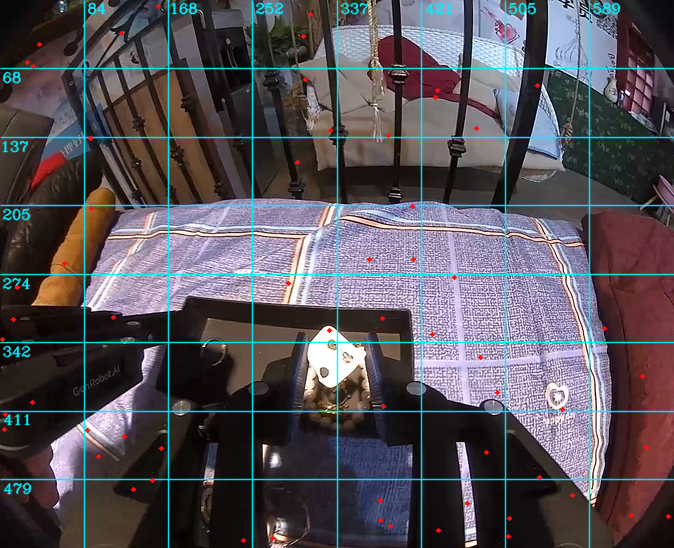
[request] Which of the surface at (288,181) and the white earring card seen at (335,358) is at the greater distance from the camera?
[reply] the surface at (288,181)
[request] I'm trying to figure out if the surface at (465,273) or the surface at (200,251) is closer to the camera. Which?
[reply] the surface at (465,273)
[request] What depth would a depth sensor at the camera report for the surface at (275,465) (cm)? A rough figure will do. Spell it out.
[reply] sixteen centimetres
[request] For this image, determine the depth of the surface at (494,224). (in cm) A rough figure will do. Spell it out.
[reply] twenty-eight centimetres
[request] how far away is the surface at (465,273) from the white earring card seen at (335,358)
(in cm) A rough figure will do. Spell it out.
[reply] eighteen centimetres
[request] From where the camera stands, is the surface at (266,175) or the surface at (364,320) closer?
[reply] the surface at (364,320)
